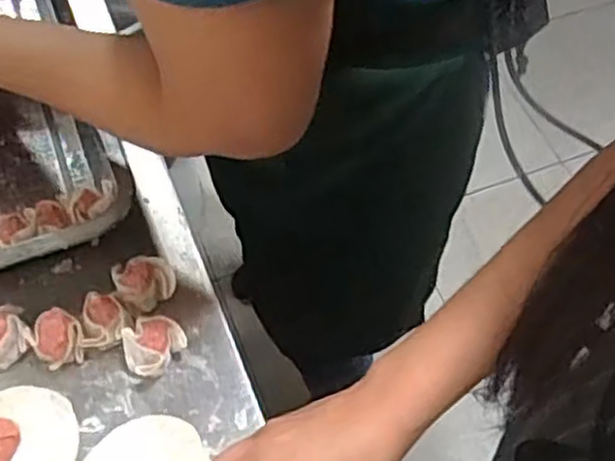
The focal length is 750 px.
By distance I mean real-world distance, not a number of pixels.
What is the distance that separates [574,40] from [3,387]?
5.618 feet

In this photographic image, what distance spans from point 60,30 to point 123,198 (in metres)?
0.124

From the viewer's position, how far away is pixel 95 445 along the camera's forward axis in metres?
0.495

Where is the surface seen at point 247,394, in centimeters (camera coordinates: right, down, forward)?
(-4.1, 11.4, 51.5)

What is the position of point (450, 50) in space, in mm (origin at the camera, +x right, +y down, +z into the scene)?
(103, -129, 538)

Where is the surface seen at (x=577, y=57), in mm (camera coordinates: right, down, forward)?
(682, -435, 1875)

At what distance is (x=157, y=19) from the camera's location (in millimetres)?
367

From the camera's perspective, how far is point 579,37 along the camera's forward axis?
186.5 cm

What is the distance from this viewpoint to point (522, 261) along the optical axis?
1.329 feet

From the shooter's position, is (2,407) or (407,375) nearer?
(407,375)

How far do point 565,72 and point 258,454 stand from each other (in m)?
1.706

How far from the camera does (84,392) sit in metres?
0.515

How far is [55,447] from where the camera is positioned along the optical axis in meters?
0.492

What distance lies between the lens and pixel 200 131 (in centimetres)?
42.6

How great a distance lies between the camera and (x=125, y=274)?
20.78 inches

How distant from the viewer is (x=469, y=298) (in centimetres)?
41.6

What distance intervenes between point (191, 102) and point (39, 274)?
0.234m

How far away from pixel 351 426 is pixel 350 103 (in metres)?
0.219

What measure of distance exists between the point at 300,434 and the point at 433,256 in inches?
15.27
